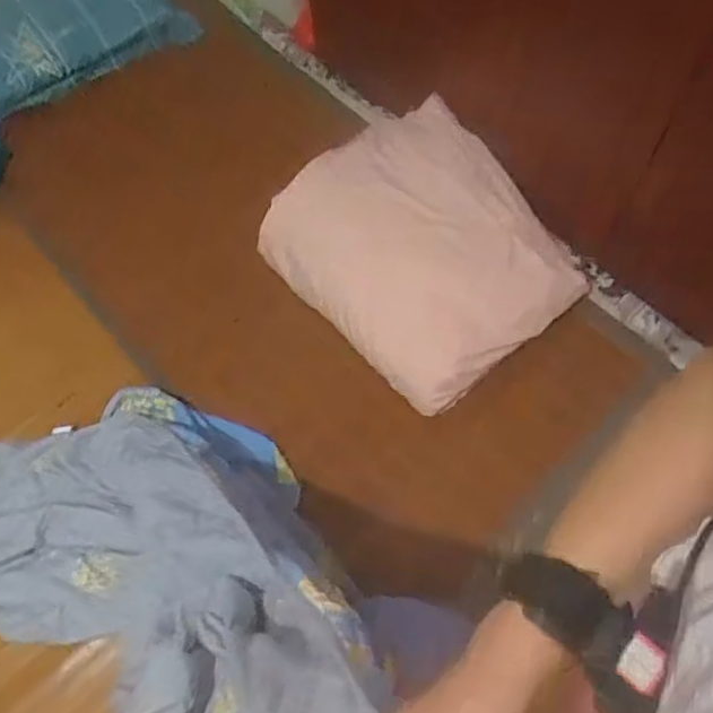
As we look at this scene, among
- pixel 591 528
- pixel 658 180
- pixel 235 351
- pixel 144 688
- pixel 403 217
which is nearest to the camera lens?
pixel 591 528

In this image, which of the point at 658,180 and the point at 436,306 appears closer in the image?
the point at 658,180

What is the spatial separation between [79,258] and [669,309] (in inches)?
48.67

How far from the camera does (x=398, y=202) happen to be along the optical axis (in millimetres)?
1300

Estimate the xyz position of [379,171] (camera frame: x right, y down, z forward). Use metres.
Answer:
(0.047, -0.377, 1.351)

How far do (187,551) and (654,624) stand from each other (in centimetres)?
89.2

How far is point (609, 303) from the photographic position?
1.293 meters

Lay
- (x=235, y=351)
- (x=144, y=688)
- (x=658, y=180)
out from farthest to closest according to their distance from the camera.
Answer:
1. (x=235, y=351)
2. (x=658, y=180)
3. (x=144, y=688)

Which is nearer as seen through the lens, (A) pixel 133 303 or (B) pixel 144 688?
(B) pixel 144 688

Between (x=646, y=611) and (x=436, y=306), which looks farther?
(x=436, y=306)

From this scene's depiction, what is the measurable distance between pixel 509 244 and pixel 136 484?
81.2 cm

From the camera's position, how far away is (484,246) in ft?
4.197

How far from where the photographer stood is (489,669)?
0.345 meters

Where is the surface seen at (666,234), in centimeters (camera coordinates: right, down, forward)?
(57.7, -22.8, 121.0)

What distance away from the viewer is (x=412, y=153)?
134.4 cm

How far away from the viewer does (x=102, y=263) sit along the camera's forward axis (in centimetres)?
150.5

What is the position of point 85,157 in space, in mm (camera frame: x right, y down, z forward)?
(-583, -431, 1480)

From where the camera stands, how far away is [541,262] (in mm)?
1287

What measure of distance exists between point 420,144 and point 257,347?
55.4cm

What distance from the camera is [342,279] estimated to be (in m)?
1.328

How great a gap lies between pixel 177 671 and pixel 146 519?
0.265m

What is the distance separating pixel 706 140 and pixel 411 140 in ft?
1.864

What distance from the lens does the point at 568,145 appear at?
116.4cm
